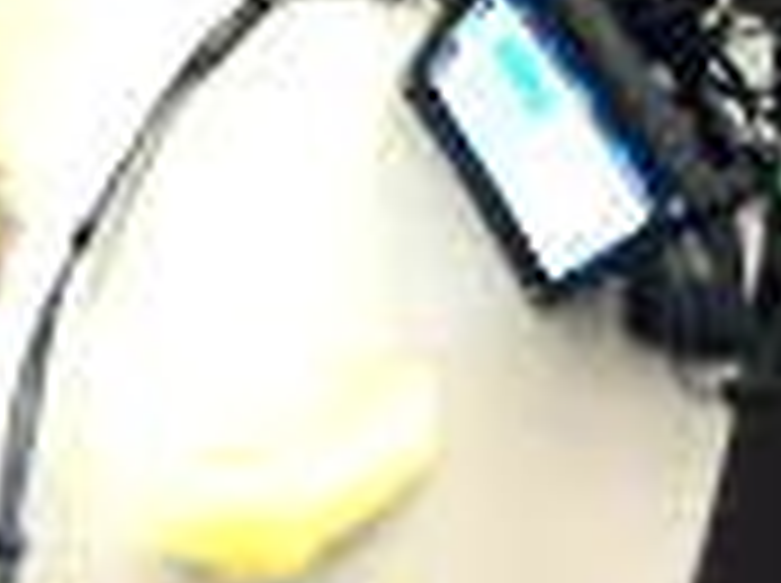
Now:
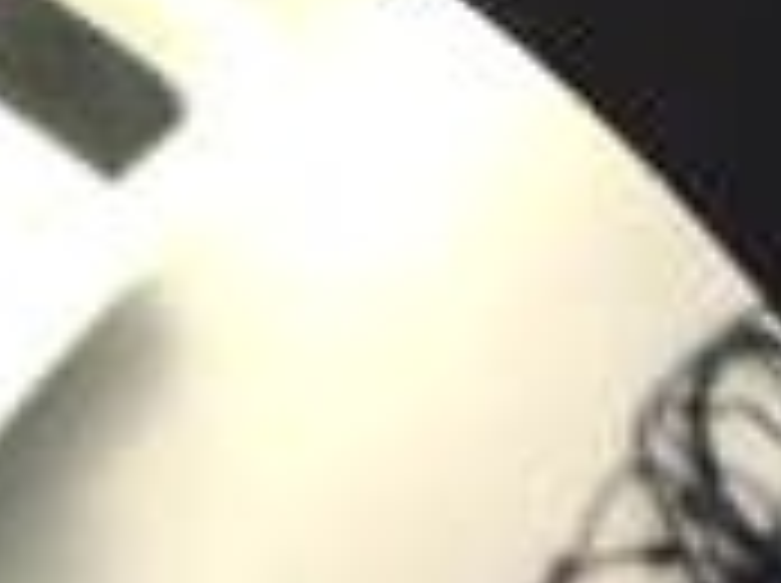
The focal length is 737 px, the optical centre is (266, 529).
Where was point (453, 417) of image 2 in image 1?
out of view
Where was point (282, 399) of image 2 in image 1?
out of view
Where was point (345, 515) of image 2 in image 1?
out of view
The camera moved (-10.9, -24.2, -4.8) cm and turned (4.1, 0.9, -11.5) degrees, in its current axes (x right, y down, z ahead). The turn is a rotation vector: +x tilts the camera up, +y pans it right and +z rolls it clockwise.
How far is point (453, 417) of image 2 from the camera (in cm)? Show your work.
In image 1: out of view, so can't triangulate
Estimated depth ≈ 34.2 cm
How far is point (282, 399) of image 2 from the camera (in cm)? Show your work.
In image 1: out of view, so can't triangulate
Estimated depth ≈ 32.3 cm
